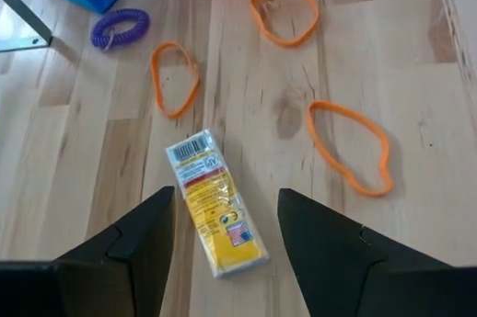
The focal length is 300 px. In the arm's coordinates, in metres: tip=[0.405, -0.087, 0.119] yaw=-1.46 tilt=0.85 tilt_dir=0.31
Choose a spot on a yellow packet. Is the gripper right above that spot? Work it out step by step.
Yellow packet: pixel (226, 230)
Where the gripper would land: (246, 248)
Error right in the picture ≈ -0.012 m
Error up in the picture ≈ 0.011 m
Picture right, in the arm's axes = (cos(yaw), sin(yaw)) = (cos(-1.46), sin(-1.46)) = (0.111, -0.994)
Picture up, in the arm's axes = (-sin(yaw), cos(yaw)) = (0.994, 0.111)
Move = error right × picture right + error up × picture up = -0.012 × (0.111, -0.994) + 0.011 × (0.994, 0.111) = (0.010, 0.013) m
Target = tip + move = (0.405, -0.087) + (0.010, 0.013) = (0.415, -0.074) m
Length of the move = √(0.010² + 0.013²) = 0.016 m
Lined up (within 0.02 m)? 0.016 < 0.02, so yes
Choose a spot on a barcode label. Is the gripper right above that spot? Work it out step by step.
Barcode label: pixel (185, 151)
Where the gripper would land: (246, 248)
Error right in the picture ≈ -0.039 m
Error up in the picture ≈ 0.069 m
Picture right, in the arm's axes = (cos(yaw), sin(yaw)) = (cos(-1.46), sin(-1.46)) = (0.111, -0.994)
Picture up, in the arm's axes = (-sin(yaw), cos(yaw)) = (0.994, 0.111)
Move = error right × picture right + error up × picture up = -0.039 × (0.111, -0.994) + 0.069 × (0.994, 0.111) = (0.064, 0.046) m
Target = tip + move = (0.405, -0.087) + (0.064, 0.046) = (0.469, -0.041) m
Length of the move = √(0.064² + 0.046²) = 0.079 m
Lined up (within 0.02 m)? 0.079 ≥ 0.02, so no
